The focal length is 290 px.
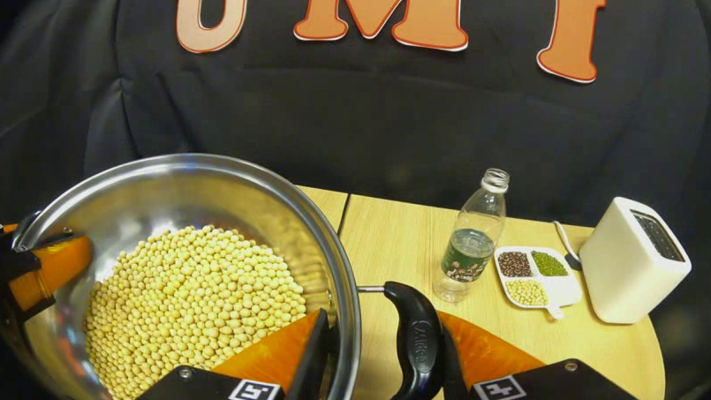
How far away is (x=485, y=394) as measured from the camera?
5.8 centimetres

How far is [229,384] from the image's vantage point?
6.5 cm

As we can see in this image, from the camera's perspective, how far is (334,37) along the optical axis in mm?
407

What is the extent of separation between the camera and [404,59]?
16.18 inches

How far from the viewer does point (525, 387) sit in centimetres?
5.6

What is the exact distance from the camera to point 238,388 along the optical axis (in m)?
0.06

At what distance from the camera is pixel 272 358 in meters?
0.09

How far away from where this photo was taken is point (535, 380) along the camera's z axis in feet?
0.19
